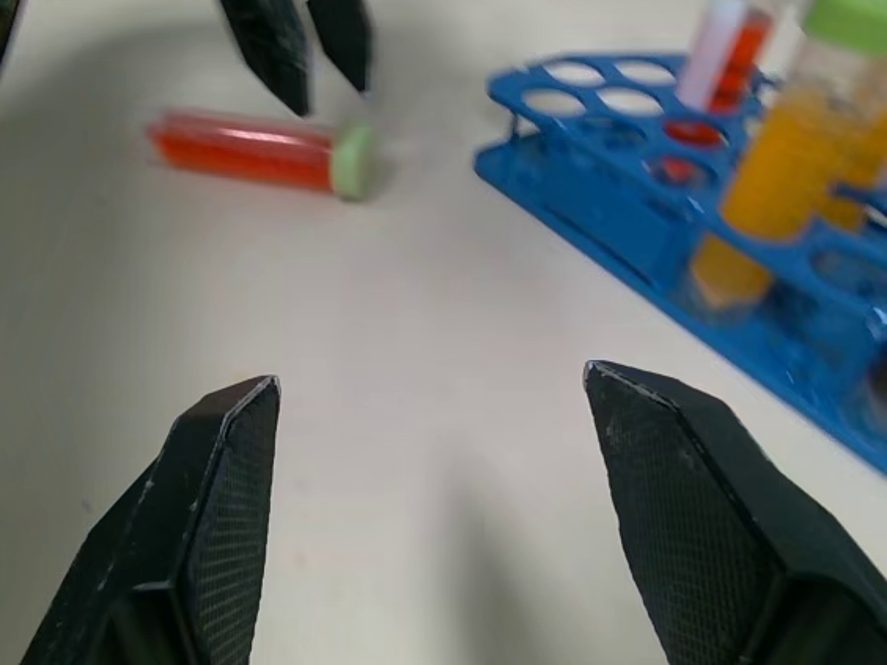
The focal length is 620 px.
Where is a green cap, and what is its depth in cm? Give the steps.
Position in the image: (354, 145)
Edge pixels: (349, 198), (353, 124)
Apparent size = sqrt((353 - 349)**2 + (198 - 124)**2) = 74 px
Physical size ~ 3.4 cm
Depth = focal length * physical size / apparent size = 620 * 3.4 / 74 = 28.5 cm
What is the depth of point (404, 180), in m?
0.306
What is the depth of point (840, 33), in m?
0.170
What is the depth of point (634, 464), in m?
0.084
